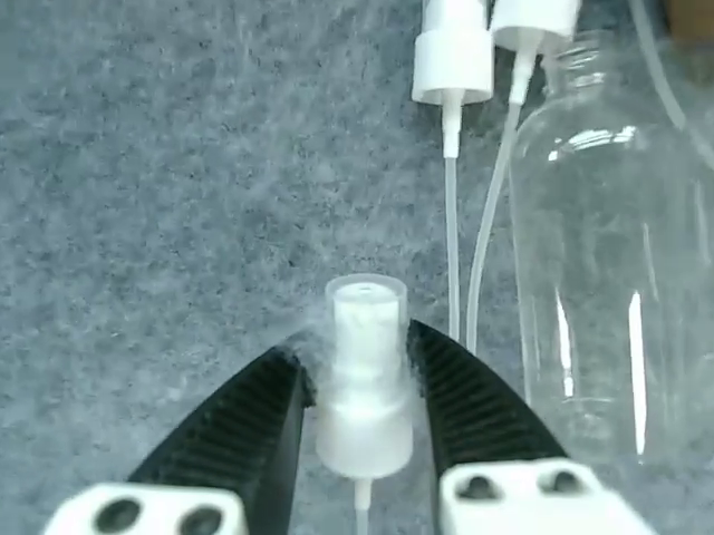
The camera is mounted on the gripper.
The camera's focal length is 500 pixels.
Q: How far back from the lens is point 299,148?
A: Approx. 16.1 centimeters.
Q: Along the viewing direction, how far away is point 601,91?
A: Approx. 15.1 centimeters.
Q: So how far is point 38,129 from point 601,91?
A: Approx. 18.0 centimeters.
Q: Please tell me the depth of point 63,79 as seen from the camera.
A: Approx. 16.4 centimeters.
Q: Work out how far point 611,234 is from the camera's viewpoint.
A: Approx. 15.8 centimeters.
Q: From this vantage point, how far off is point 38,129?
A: Approx. 16.8 centimeters.
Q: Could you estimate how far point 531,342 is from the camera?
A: Approx. 16.6 centimeters.
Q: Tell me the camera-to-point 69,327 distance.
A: Approx. 17.9 centimeters.
